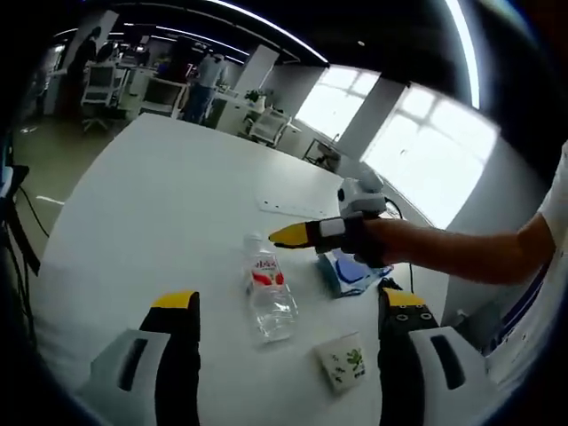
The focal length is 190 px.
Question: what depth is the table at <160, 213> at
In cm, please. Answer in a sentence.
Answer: From the lens, the table at <160, 213> is about 28.0 centimetres away.

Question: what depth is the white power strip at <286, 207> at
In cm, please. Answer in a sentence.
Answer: From the lens, the white power strip at <286, 207> is about 54.9 centimetres away.

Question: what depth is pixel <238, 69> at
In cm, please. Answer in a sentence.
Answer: From the lens, pixel <238, 69> is about 479.1 centimetres away.

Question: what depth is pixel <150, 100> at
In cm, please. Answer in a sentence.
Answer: From the lens, pixel <150, 100> is about 124.1 centimetres away.

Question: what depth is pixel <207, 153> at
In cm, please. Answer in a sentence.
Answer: From the lens, pixel <207, 153> is about 56.7 centimetres away.

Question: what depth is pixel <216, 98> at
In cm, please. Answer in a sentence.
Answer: From the lens, pixel <216, 98> is about 251.1 centimetres away.

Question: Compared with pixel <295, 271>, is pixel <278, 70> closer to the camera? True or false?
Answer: false

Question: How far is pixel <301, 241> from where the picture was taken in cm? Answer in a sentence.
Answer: The camera sees pixel <301, 241> at a depth of 24.3 centimetres.

